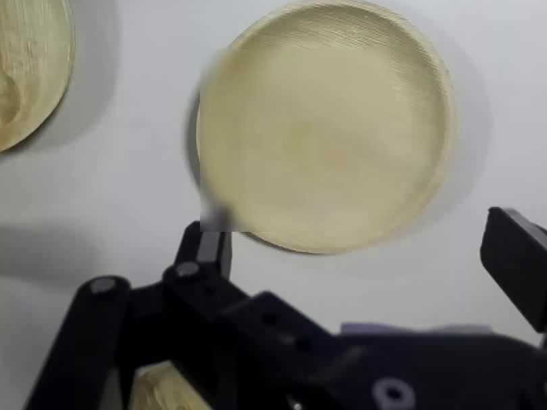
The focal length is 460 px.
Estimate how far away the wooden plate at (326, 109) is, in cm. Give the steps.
Actual size ≈ 24.1 cm
Edge pixels: (199, 113), (453, 137)
Size in the image = sqrt((453 - 199)^2 + (137 - 113)^2) = 255 px
Distance from the camera = focal length * actual size / size in the image = 460 * 24.1 / 255 = 43.5 cm
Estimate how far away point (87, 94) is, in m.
0.464
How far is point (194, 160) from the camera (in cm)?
48.0
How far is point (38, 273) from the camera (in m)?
0.522
